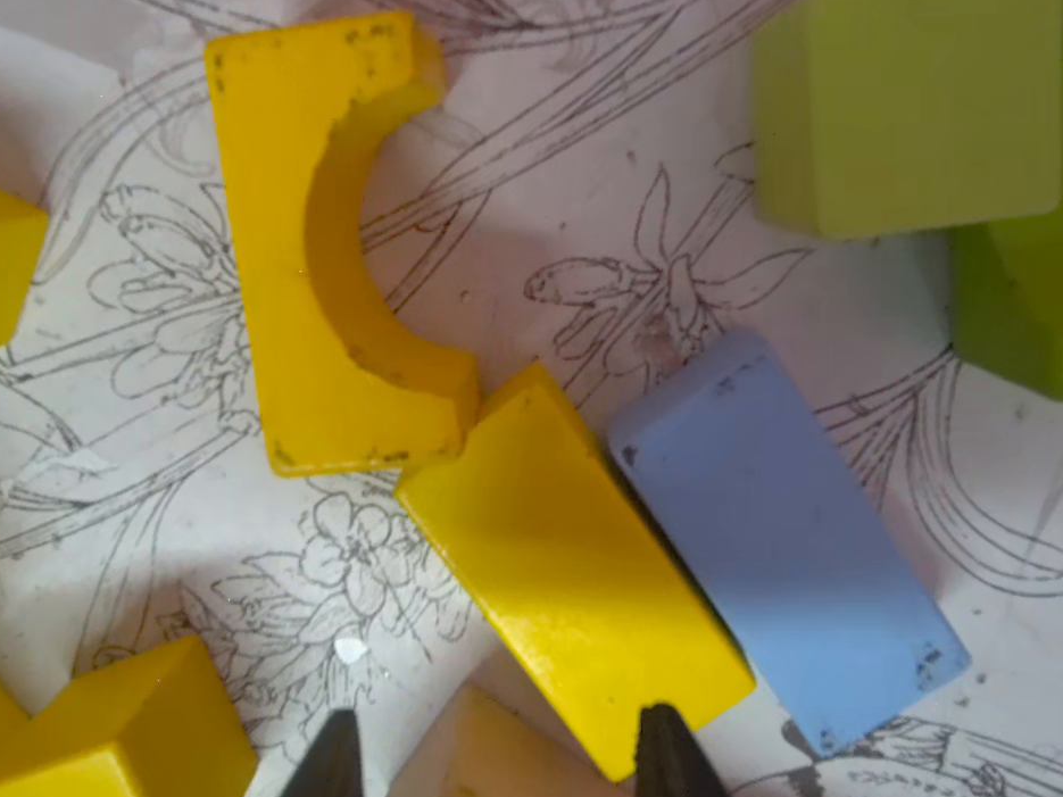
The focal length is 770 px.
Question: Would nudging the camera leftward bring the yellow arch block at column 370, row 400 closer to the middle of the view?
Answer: yes

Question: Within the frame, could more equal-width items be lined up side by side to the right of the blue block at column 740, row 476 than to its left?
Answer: no

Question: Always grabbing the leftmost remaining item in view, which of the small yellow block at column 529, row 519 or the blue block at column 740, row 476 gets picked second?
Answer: the blue block

